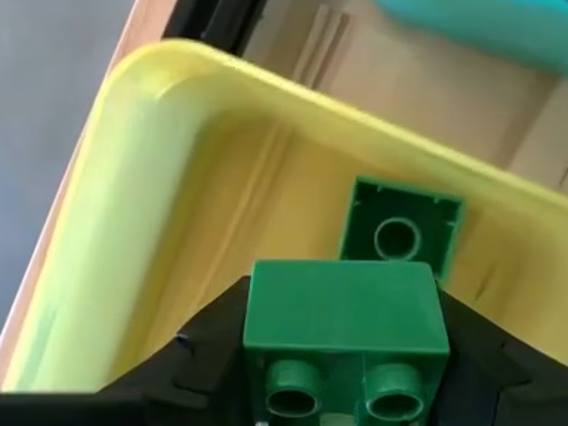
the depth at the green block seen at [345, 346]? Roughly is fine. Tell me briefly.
74 millimetres or so.
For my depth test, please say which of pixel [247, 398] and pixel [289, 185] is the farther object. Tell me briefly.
It's pixel [289, 185].
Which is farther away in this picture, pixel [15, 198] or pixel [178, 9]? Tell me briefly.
Probably pixel [15, 198].
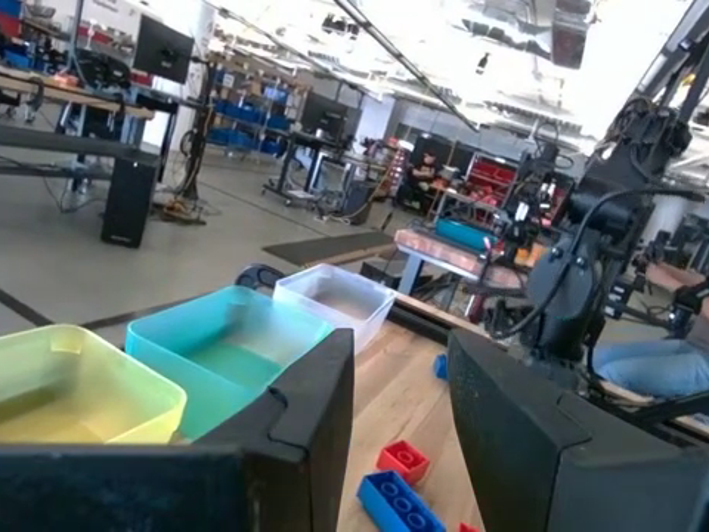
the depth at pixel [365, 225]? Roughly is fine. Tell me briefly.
5720 millimetres or so.
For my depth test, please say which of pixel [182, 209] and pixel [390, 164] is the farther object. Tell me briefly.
It's pixel [390, 164].
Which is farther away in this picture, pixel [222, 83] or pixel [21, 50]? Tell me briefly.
Probably pixel [222, 83].
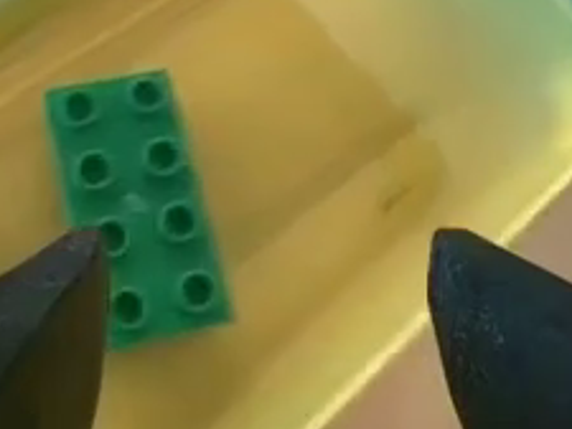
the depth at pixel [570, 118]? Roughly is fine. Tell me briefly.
185 millimetres or so.
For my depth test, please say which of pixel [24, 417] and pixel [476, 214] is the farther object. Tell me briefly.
It's pixel [476, 214].
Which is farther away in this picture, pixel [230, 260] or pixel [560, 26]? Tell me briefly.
Probably pixel [230, 260].
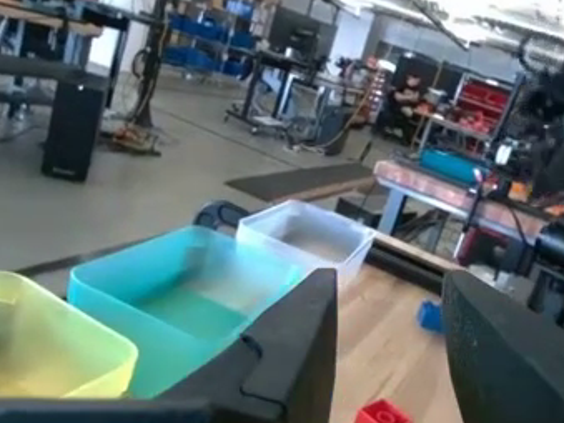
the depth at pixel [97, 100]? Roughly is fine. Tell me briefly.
3342 millimetres or so.
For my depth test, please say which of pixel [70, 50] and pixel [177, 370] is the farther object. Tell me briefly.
It's pixel [70, 50].
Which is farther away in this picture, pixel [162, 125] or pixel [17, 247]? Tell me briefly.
Probably pixel [162, 125].
